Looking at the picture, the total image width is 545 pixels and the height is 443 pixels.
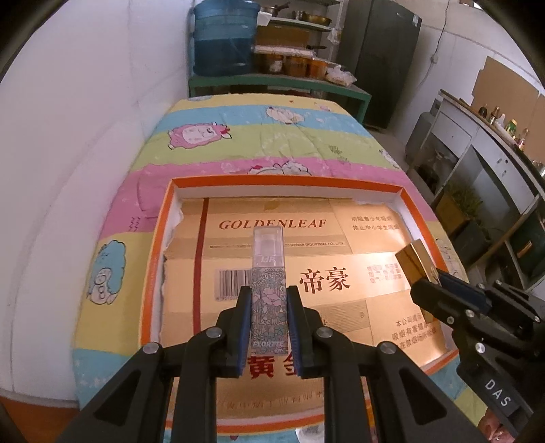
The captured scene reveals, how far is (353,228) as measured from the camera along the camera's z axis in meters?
0.228

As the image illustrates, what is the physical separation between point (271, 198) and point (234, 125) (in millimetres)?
219

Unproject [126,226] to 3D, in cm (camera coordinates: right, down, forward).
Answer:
(-16.5, -1.3, 20.2)

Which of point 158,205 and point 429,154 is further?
point 429,154

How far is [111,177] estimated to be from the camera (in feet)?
0.747

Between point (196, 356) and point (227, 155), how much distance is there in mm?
286

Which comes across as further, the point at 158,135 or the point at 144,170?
the point at 158,135

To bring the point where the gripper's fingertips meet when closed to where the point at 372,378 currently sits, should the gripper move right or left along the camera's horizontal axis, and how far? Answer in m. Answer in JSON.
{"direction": "right", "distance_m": 0.041}

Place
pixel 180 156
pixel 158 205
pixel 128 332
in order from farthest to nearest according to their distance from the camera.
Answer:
pixel 180 156 > pixel 158 205 > pixel 128 332

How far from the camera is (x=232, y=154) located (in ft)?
0.970

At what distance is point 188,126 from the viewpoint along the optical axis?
0.353 metres

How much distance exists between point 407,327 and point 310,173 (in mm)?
232

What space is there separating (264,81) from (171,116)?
49.0 centimetres

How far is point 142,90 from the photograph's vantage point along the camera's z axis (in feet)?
0.902

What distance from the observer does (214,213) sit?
0.221 m

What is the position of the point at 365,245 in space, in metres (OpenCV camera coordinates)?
(0.105, 0.008, 0.214)

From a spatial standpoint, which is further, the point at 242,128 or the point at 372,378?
the point at 242,128

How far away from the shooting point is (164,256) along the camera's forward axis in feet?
0.574

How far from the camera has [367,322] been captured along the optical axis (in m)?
0.166

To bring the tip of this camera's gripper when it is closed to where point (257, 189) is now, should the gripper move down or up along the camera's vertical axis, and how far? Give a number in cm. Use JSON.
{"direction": "up", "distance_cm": 8.9}

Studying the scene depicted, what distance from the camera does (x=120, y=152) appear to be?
0.806 ft

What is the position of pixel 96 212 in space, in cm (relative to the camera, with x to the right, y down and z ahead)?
(-21.8, -3.3, 19.6)

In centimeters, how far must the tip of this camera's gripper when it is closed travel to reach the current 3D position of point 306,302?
5.6

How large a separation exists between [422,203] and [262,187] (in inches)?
11.05

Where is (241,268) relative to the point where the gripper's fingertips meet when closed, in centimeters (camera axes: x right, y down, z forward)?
(-2.5, -0.8, 5.3)

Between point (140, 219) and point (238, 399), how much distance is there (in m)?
0.209

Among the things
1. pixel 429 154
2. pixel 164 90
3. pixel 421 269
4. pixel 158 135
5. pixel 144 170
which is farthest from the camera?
pixel 429 154
